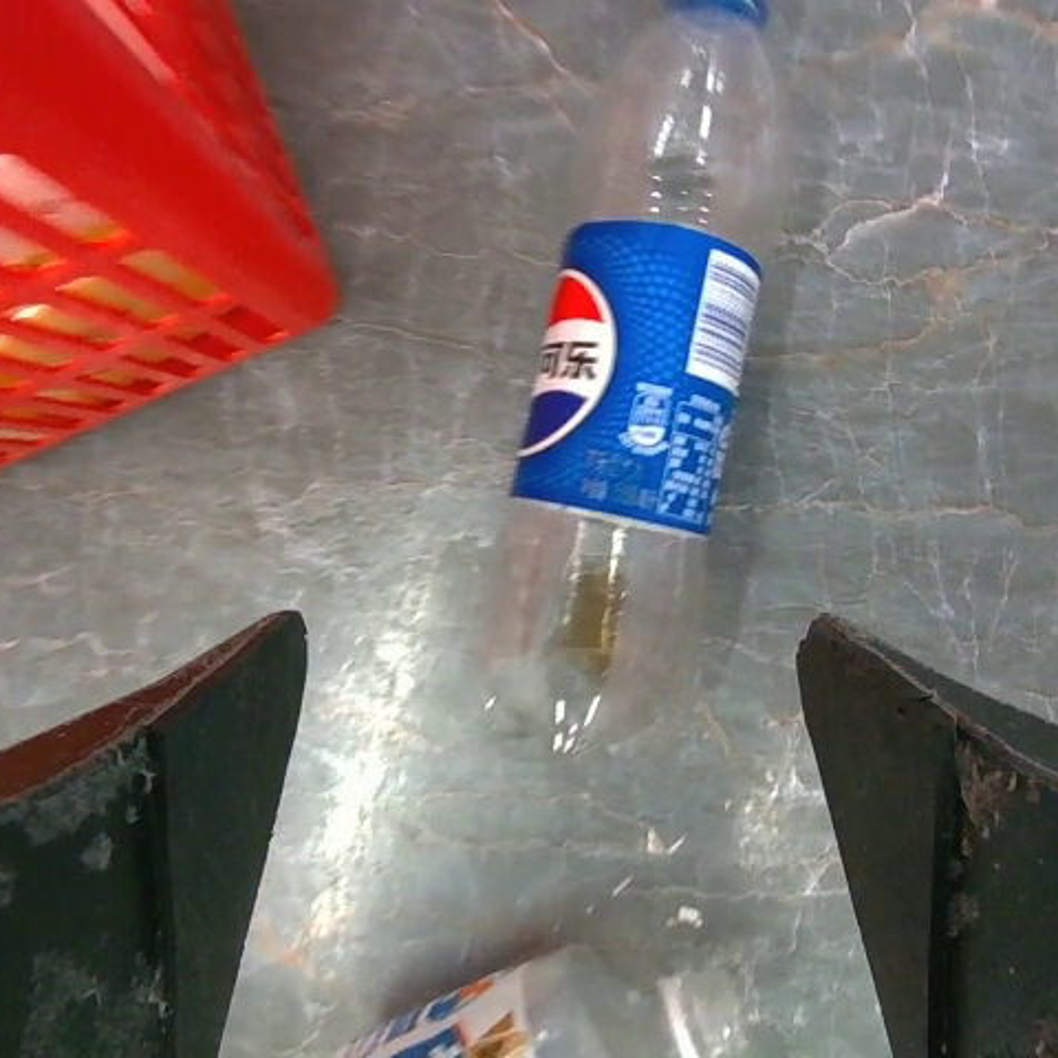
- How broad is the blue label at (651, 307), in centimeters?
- Just about 5.4 centimeters.
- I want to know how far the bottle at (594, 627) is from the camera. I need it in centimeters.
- Roughly 23.2 centimeters from the viewpoint.
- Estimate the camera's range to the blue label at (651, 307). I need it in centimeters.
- Its depth is about 21.8 centimeters.
